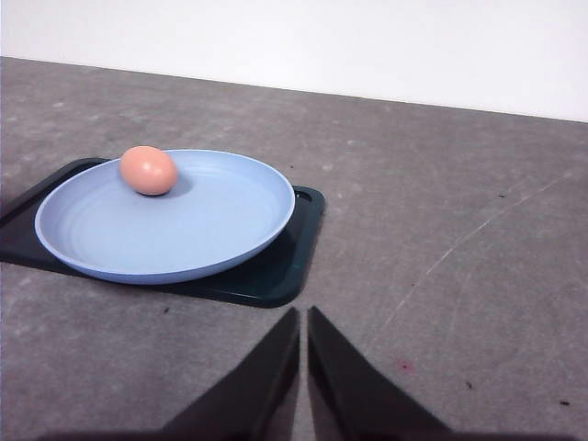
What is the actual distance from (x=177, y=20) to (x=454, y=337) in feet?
2.206

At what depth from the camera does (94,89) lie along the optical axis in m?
0.665

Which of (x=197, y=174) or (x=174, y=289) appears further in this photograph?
(x=197, y=174)

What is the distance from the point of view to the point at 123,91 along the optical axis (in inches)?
26.15

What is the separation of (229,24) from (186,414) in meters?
0.725

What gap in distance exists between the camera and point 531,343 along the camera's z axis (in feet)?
0.903

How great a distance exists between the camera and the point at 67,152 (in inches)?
18.68

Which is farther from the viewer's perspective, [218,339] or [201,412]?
[218,339]

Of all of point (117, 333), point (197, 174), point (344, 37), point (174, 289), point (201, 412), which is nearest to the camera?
point (201, 412)

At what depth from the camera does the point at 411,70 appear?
672mm

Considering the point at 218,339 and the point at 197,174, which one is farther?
the point at 197,174

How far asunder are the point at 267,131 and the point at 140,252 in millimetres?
288

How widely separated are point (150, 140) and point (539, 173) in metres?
0.469

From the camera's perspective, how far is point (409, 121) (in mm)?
619

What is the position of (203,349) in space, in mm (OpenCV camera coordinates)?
(-61, 80, 257)

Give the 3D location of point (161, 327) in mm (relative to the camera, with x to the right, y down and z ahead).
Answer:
(-91, 70, 269)

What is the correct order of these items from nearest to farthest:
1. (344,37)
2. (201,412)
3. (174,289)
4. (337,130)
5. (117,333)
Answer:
(201,412)
(117,333)
(174,289)
(337,130)
(344,37)

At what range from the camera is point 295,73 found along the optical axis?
713 millimetres

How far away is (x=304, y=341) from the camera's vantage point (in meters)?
0.255

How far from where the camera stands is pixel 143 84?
69.9cm

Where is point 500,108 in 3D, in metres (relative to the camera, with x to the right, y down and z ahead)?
(0.321, -0.179, 0.676)

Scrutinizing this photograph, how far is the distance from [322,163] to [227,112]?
20.5 cm

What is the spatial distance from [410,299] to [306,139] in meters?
0.299
